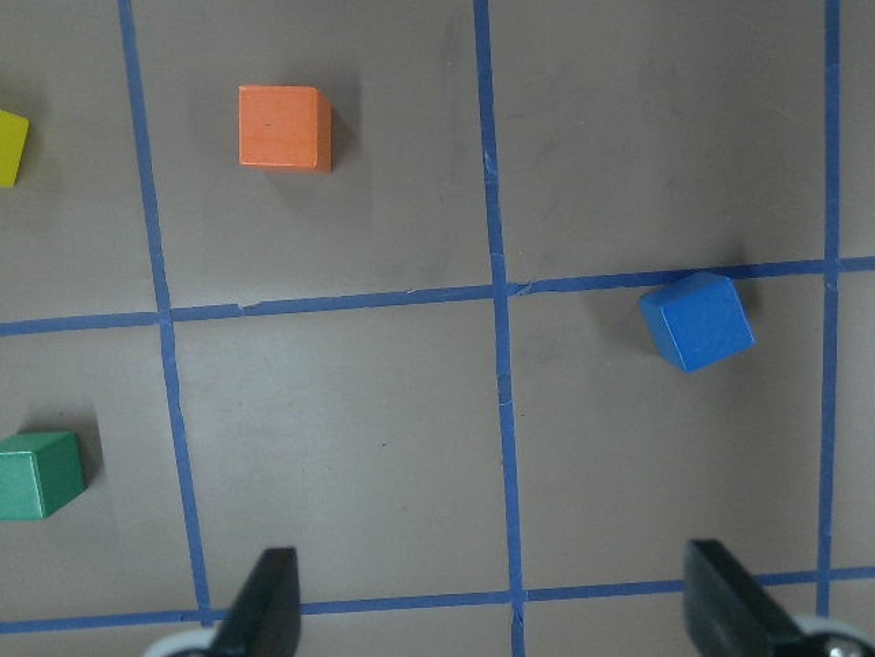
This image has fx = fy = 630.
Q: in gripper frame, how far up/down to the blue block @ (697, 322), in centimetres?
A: 3.9 cm up
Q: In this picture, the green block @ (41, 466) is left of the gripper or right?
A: left
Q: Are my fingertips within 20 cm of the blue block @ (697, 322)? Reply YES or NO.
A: NO
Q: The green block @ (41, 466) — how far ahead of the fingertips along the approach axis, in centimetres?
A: 27.4 cm
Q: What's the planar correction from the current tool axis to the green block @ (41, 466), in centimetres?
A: 29.0 cm to the left, 6.3 cm down
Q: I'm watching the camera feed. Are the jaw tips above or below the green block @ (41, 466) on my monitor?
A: below
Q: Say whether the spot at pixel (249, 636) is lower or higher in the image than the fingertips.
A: lower
